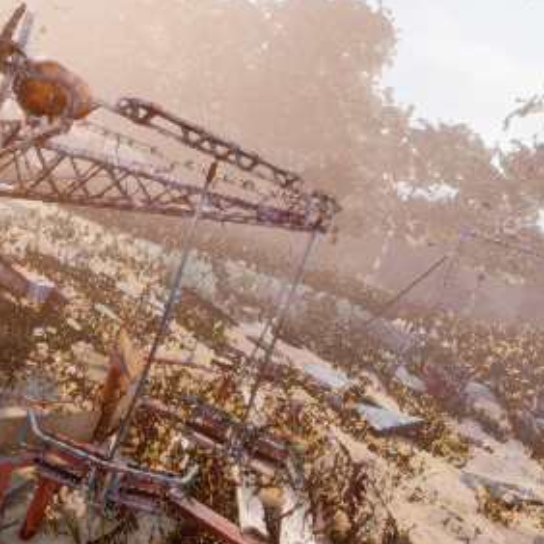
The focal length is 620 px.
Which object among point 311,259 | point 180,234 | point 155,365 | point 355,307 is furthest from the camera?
point 311,259

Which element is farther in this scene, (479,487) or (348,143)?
(348,143)

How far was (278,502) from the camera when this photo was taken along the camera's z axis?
944cm

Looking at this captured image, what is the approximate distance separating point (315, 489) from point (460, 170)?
6980 centimetres

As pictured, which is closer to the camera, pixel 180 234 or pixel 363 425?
pixel 363 425

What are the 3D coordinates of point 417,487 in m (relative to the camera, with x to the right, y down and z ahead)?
(2.44, 3.54, 12.05)

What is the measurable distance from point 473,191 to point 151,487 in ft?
203

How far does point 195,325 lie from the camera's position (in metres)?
16.7

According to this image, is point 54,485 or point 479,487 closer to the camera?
point 54,485

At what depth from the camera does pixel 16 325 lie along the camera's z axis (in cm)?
1085

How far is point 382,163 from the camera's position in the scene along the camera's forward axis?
68159 mm

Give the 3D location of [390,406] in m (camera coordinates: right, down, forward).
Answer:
(3.33, 3.63, 19.63)

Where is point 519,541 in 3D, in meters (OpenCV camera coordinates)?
(4.48, 4.73, 13.22)

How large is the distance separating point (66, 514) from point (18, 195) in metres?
3.44

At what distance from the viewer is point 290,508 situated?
7419mm

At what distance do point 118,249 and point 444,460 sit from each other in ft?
39.1

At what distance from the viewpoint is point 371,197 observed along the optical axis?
67987 mm

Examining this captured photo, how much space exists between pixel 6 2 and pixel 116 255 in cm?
4524

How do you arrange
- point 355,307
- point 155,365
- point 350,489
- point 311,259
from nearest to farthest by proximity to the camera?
point 350,489
point 155,365
point 355,307
point 311,259

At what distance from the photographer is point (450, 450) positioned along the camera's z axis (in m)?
17.6

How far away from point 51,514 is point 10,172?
23721 mm

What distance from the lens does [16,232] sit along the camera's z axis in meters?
18.6

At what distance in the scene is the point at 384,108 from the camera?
60173mm
